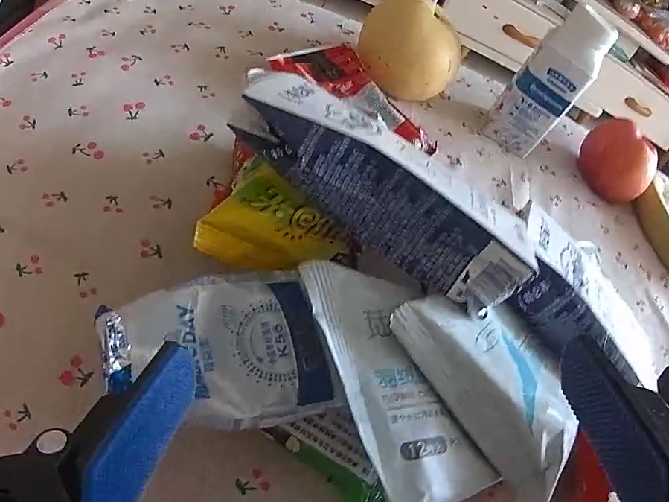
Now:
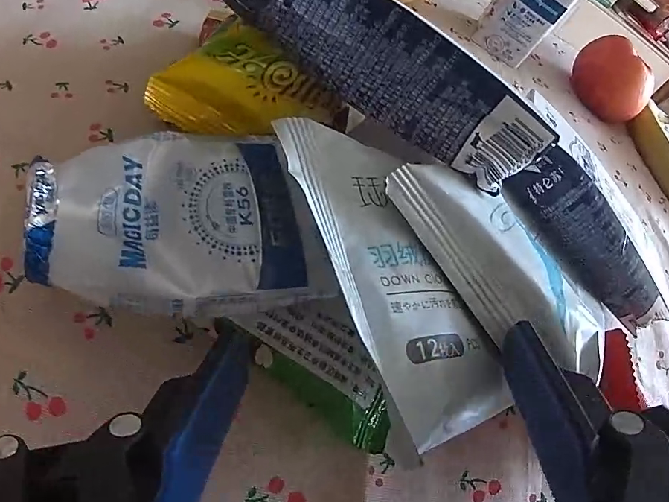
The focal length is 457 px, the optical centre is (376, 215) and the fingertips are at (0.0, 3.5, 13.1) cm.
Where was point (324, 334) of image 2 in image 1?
[341, 430]
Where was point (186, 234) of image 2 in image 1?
[237, 368]
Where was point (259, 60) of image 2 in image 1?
[287, 205]
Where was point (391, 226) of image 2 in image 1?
[393, 354]
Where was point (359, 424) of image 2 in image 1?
[366, 497]
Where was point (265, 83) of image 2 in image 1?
[292, 226]
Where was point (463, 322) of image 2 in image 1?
[448, 426]
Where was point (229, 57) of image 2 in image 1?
[262, 203]
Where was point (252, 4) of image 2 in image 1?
[280, 163]
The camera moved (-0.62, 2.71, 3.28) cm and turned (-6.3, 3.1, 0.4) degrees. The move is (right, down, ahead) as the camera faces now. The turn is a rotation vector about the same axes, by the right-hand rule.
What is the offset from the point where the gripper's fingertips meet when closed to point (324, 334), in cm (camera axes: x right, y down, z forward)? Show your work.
Match in image 1: (341, 430)
Lens distortion: too large to triangulate
Estimated depth ≈ 13.1 cm
Right of the camera = (x − centre x) × depth / focal length = (324 − 376) × 13.1 / 457 = -1.5 cm
Down from the camera = (y − centre y) × depth / focal length = (334 − 215) × 13.1 / 457 = 3.4 cm
From the fingertips = (right, down, depth) − fingertips = (-1.5, 3.4, 13.1) − (0.0, 3.5, 13.1) = (-1.5, -0.1, 0.0) cm
Between the fingers? yes
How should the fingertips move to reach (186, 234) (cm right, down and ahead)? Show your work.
Match in image 1: (237, 368)
Lens distortion: too large to triangulate
Estimated depth ≈ 11.2 cm
Right of the camera ≈ -4.9 cm
Down from the camera ≈ 0.5 cm
From the fingertips = (right, down, depth) − fingertips = (-4.9, 0.5, 11.2) − (0.0, 3.5, 13.1) = (-4.9, -3.0, -1.9) cm
Between the fingers? no
